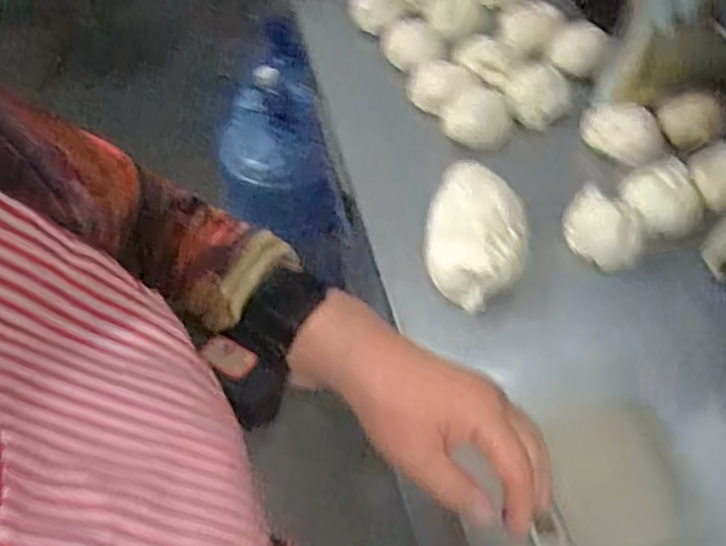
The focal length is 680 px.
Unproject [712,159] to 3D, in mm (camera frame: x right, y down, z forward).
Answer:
(352, -114, 688)

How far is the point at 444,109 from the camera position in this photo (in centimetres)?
73.3

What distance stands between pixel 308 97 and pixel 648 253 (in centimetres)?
80.3

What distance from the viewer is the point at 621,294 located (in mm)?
635

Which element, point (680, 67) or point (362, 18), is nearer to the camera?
point (680, 67)

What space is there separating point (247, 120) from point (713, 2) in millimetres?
902

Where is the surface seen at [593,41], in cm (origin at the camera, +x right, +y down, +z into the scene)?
(25.6, -25.7, 76.1)

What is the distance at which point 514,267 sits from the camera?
24.38 inches

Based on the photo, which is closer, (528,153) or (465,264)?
(465,264)

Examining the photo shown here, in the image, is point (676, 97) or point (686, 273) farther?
point (676, 97)

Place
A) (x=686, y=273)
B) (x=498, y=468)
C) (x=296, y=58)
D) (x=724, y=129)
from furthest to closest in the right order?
1. (x=296, y=58)
2. (x=724, y=129)
3. (x=686, y=273)
4. (x=498, y=468)

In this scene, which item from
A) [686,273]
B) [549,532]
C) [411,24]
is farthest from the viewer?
[411,24]

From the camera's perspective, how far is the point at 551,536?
19.27 inches

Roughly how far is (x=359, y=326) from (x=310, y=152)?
2.988 ft

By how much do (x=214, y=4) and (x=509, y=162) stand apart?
4.779 ft

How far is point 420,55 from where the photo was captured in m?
0.79

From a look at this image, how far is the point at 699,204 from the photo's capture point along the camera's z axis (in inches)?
24.83

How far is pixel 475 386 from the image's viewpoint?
0.37 metres

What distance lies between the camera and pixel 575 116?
717 millimetres

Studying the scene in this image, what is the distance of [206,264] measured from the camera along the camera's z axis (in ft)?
1.28

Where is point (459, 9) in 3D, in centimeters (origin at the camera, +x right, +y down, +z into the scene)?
(12.2, -33.3, 86.5)

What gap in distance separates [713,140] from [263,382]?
56.8 centimetres

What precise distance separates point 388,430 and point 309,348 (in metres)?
0.06
